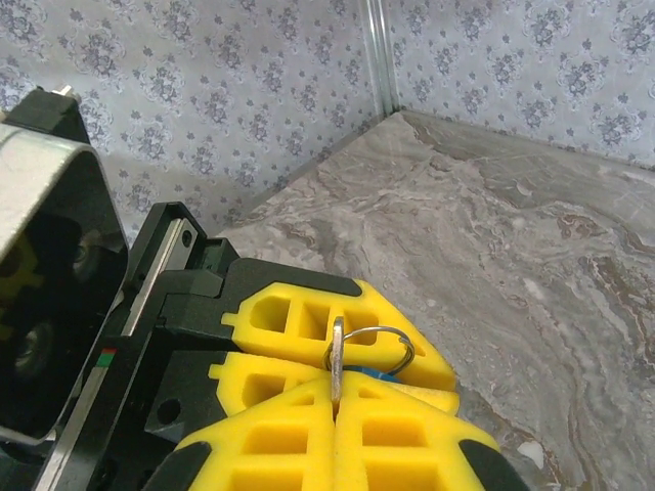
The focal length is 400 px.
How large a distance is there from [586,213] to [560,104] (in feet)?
0.64

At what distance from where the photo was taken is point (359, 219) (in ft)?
2.00

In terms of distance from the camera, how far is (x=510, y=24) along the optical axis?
588 millimetres

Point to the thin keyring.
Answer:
(379, 329)

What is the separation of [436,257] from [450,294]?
6.3cm

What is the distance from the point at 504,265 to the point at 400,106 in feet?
1.66

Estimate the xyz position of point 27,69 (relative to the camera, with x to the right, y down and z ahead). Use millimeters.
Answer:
(-359, -211, 471)

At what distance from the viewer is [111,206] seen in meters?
0.08

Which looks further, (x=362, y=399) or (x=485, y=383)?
(x=485, y=383)

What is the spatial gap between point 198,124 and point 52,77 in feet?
0.64

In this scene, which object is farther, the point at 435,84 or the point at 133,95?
the point at 435,84

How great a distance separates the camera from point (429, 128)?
29.55 inches

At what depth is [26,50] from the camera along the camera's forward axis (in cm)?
46.4

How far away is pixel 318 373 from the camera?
102mm

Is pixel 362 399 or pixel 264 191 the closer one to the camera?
pixel 362 399

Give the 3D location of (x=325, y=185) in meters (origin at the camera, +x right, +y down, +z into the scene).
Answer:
(-0.005, -0.104, 0.693)

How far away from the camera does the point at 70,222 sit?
2.66 inches

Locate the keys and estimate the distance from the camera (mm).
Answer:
(338, 360), 85 mm

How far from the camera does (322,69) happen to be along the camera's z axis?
2.426ft
